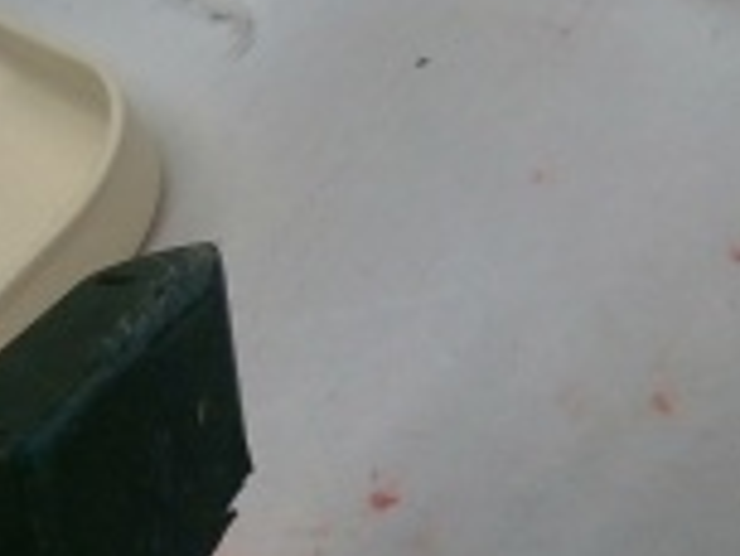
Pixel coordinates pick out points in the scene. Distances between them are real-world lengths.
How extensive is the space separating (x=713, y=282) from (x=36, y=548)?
4.63 inches

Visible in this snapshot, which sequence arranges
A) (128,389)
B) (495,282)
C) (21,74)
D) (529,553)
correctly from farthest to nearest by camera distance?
1. (21,74)
2. (495,282)
3. (529,553)
4. (128,389)

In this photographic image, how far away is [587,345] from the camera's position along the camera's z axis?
6.51 inches

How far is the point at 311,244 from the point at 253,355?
0.080 ft

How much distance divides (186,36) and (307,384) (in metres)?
0.108

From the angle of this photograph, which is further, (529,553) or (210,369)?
(529,553)

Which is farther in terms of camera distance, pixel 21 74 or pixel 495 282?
pixel 21 74

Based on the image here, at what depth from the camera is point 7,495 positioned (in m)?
0.075

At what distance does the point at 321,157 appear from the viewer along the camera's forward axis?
0.706ft

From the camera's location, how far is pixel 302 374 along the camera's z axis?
7.28 inches

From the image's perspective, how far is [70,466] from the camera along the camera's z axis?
0.080 meters

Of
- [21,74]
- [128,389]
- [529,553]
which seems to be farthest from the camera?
[21,74]

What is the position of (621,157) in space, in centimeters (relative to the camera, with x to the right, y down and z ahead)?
(4.5, -2.2, 18.6)

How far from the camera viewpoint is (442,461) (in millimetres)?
164

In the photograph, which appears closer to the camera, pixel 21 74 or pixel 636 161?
pixel 636 161

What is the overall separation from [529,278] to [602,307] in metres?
0.015

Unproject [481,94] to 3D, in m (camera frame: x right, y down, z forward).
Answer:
(0.022, -0.036, 0.209)

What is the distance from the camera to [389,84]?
0.220 meters

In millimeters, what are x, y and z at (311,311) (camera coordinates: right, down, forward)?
(-10, 6, 192)

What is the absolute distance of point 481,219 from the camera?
190 millimetres

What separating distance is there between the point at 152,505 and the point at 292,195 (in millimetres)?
125

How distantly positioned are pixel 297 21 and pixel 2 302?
0.091 metres

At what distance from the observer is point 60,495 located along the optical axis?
7.8 cm
